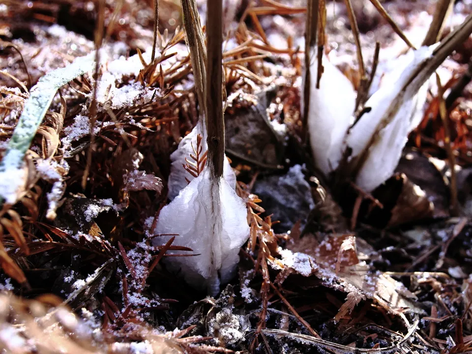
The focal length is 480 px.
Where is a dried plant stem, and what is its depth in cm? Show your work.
Position in the image: (448, 149)
Edge pixels: (437, 74), (456, 216)
Size in pixels = sqrt((456 - 437)^2 + (216 - 74)^2) = 143 px
Physical size ≈ 7.1 cm
Depth = focal length * physical size / size in pixels = 480 * 7.1 / 143 = 23.8 cm
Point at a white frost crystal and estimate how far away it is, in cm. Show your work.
Position in the image: (388, 122)
Edge pixels: (361, 187), (423, 46)
Size in pixels = sqrt((423 - 361)^2 + (187 - 46)^2) = 154 px
Physical size ≈ 6.8 cm
Depth = focal length * physical size / size in pixels = 480 * 6.8 / 154 = 21.2 cm
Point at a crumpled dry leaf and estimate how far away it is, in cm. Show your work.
Position in the image: (348, 273)
Edge pixels: (292, 243), (422, 311)
Size in pixels = sqrt((422 - 292)^2 + (311 - 243)^2) = 147 px
Physical size ≈ 5.6 cm
Depth = focal length * physical size / size in pixels = 480 * 5.6 / 147 = 18.3 cm
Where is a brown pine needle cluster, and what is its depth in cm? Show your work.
Position in the image: (196, 160)
Edge pixels: (189, 182), (201, 135)
Size in pixels = sqrt((201 - 189)^2 + (182 - 135)^2) = 49 px
Physical size ≈ 1.7 cm
Depth = focal length * physical size / size in pixels = 480 * 1.7 / 49 = 16.7 cm
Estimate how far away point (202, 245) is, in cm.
16.8
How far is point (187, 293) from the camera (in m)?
0.180
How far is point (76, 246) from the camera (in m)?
0.162
